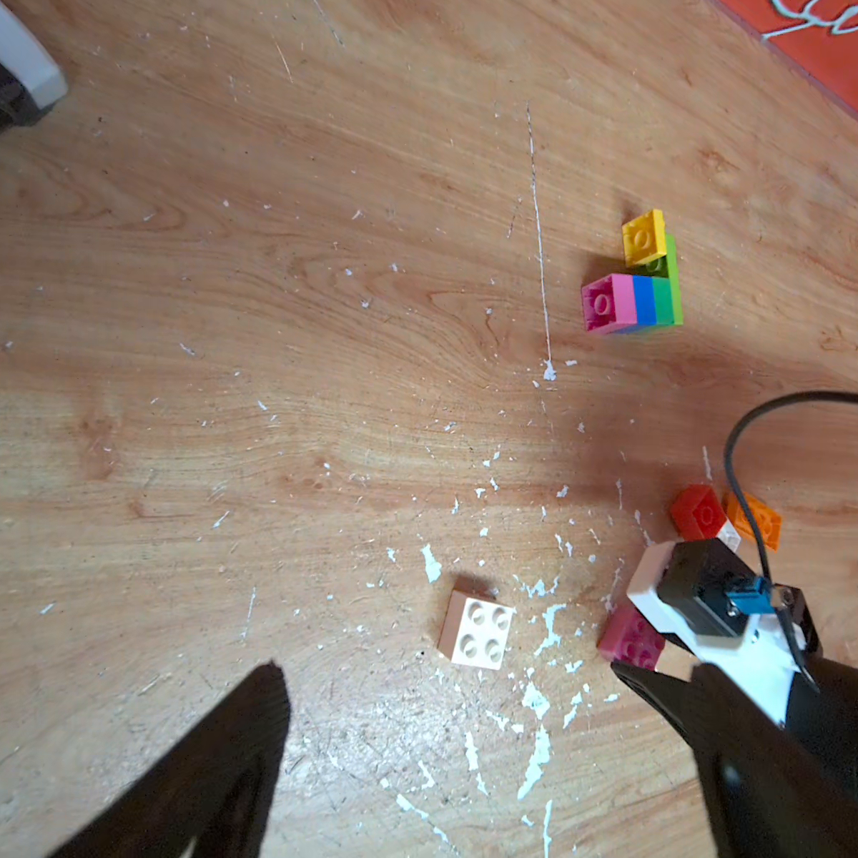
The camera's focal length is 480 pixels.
Which image direction, left or right, takes a centred tool toward the dark pink brick at [633, 640]? Answer in JSON. Answer: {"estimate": "right"}
If the image were flipped left-to-right, on which side of the red brick at [698, 513] would the white brick at [477, 630] be, left or right? Answer in JSON. Answer: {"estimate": "right"}
Horizontally in the camera view, the space between the white brick at [477, 630] and the red brick at [698, 513] lies on which side of the white brick at [477, 630], left or right? Answer in JSON. Answer: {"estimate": "right"}
